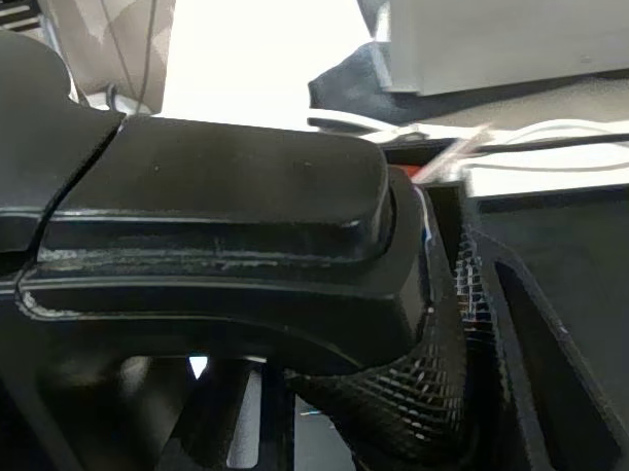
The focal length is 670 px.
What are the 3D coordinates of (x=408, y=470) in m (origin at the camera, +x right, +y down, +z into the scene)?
(0.014, 0.035, 0.095)

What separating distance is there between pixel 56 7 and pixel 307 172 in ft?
5.184

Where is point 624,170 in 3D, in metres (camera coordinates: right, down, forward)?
(0.262, -0.054, 0.558)

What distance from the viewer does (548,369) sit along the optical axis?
0.095 metres

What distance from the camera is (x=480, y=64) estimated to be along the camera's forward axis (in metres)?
0.605

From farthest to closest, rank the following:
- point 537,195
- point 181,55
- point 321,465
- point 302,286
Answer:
point 181,55 > point 537,195 > point 321,465 > point 302,286

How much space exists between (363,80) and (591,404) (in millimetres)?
586

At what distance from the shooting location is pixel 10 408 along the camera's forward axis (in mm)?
93

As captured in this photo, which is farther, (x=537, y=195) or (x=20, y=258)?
(x=537, y=195)

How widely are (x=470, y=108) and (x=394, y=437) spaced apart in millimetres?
579

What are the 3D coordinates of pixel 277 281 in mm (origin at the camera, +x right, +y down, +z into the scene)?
(-4, 6, 79)

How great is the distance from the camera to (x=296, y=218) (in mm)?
81

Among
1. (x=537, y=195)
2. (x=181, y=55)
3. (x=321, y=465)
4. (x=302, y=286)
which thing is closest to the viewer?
(x=302, y=286)

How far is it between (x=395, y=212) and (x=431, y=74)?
0.541m

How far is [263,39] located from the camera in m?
0.788

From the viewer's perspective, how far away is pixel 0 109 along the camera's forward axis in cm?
10.3

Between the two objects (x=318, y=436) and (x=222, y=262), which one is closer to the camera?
(x=222, y=262)

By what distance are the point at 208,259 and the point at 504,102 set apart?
0.603 m

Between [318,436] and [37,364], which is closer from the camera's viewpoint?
[37,364]

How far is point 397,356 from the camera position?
8.3cm

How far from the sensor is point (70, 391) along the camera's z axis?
3.71 inches

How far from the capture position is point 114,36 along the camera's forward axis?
1.708 m
